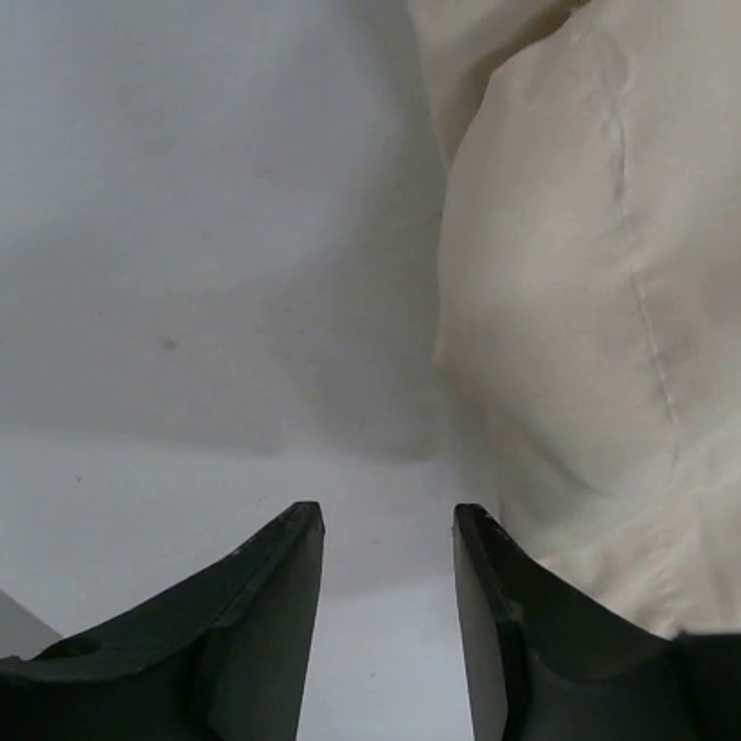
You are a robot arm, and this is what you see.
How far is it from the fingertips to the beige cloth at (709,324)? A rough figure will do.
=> Around 75 millimetres to the beige cloth at (709,324).
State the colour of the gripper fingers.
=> The gripper fingers are black.
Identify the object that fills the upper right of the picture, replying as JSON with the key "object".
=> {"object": "cloth"}
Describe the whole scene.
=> A close view looks onto a pale, slightly marked surface with soft shadows across it. A rumpled piece of beige fabric with a visible seam fills the right side, and two dark gripper fingers reach in from the bottom edge.
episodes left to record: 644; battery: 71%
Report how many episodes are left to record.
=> There are 644 episodes left to record.
